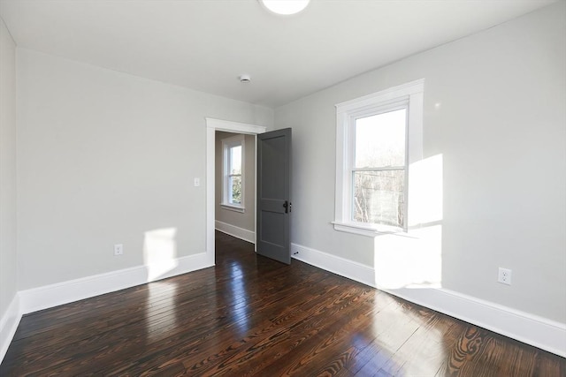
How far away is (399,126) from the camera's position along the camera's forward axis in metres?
2.71

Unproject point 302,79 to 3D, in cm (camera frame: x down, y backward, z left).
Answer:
(-139, -305, -24)

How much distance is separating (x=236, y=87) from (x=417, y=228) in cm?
284

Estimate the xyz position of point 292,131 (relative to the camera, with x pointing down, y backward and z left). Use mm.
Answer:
(-924, -3920, -152)

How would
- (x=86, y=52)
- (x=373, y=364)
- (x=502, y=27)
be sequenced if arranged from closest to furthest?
1. (x=373, y=364)
2. (x=502, y=27)
3. (x=86, y=52)

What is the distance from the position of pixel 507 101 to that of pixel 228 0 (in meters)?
2.33

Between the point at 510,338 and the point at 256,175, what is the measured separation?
11.6 ft

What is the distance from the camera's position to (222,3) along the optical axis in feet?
5.73

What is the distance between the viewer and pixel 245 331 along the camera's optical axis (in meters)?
2.02

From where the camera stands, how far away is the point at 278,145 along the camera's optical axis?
3.75 m

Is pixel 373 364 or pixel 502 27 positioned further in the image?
pixel 502 27

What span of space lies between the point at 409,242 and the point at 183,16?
2949mm

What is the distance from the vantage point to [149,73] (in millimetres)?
2861

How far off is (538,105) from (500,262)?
1.28 metres

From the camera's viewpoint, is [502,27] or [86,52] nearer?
[502,27]

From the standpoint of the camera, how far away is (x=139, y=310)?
2.36 metres

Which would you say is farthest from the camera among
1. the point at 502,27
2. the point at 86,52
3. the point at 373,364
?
the point at 86,52

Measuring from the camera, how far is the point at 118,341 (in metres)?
1.91

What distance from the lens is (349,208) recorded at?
3205 mm

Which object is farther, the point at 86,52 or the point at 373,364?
the point at 86,52

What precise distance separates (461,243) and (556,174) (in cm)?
84

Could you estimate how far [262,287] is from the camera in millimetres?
2842

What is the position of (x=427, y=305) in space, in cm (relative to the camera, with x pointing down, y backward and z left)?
(117, -239, -144)
